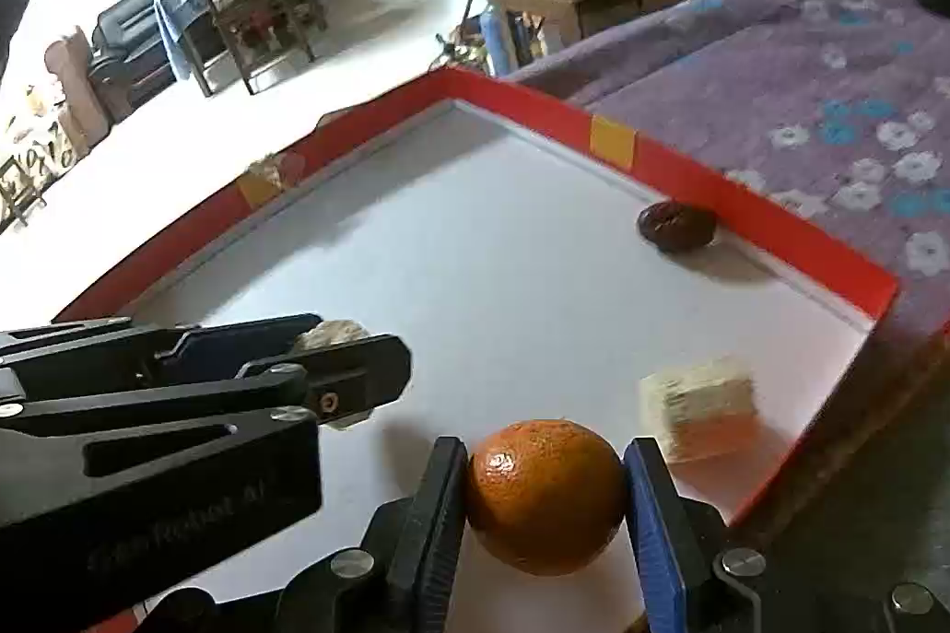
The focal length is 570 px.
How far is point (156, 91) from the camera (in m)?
3.16
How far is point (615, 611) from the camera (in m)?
0.13
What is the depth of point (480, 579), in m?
0.14
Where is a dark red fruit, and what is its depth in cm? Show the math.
Location: (673, 225)
Endpoints: (638, 218), (713, 240)
Span in pixels = √((713 − 638)² + (240 − 218)²) = 78 px
Real span ≈ 3.0 cm
Depth = focal length × real span ÷ span in pixels = 570 × 3.0 ÷ 78 = 21.9 cm
